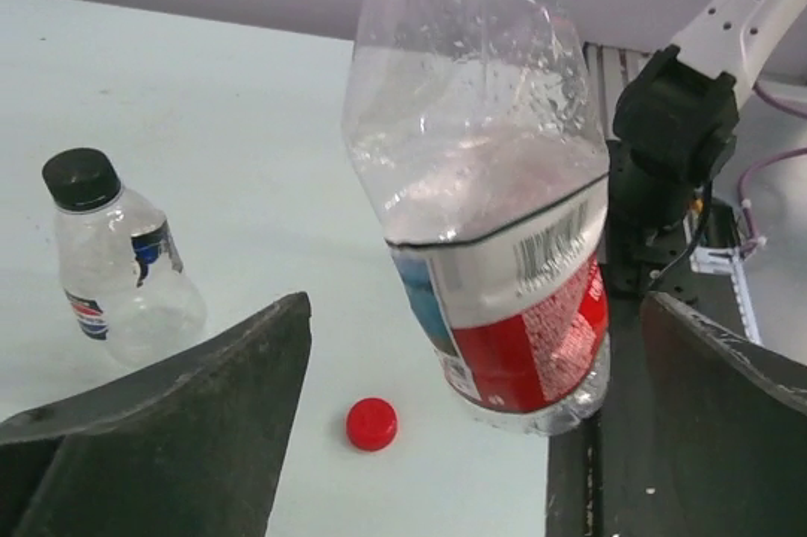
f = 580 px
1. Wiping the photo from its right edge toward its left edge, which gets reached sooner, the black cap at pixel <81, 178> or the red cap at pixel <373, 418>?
The red cap
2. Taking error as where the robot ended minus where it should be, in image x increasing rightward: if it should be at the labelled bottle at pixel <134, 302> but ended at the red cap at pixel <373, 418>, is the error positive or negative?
Positive
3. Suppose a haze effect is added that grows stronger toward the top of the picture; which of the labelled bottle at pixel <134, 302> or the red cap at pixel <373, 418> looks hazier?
The labelled bottle
